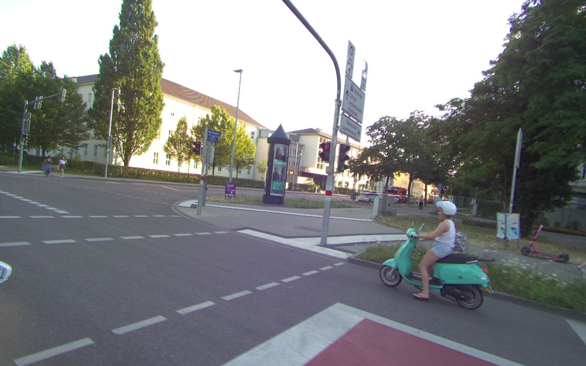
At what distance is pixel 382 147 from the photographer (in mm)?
32164

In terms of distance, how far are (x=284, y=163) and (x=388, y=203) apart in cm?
757

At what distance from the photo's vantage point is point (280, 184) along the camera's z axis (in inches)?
812

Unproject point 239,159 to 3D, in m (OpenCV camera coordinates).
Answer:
(-8.49, -4.79, 46.42)

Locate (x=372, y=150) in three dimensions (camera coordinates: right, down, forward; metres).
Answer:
(8.59, -4.33, 33.04)

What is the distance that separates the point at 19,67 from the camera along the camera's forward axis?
36.6 m

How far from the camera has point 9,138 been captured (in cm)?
3682

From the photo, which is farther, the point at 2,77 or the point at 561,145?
the point at 2,77

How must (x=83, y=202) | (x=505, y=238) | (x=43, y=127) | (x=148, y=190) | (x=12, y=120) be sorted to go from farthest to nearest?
(x=43, y=127), (x=12, y=120), (x=148, y=190), (x=83, y=202), (x=505, y=238)

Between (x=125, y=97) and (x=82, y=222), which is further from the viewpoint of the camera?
(x=125, y=97)

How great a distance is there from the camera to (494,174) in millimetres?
17755

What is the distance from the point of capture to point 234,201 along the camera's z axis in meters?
20.0

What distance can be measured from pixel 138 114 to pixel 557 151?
3585 centimetres

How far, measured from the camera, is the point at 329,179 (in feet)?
230

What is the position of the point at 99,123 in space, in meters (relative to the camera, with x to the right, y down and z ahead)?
(-22.73, -7.56, 35.04)

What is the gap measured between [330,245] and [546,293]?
16.2 feet

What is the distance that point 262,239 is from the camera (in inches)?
356

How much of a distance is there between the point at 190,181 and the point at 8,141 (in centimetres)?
1867

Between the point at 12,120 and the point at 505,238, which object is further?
the point at 12,120

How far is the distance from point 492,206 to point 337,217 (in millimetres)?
23717

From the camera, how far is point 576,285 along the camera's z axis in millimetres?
6131

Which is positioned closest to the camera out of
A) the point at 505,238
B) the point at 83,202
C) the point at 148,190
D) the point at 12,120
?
the point at 505,238

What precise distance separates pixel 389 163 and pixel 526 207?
19.0m
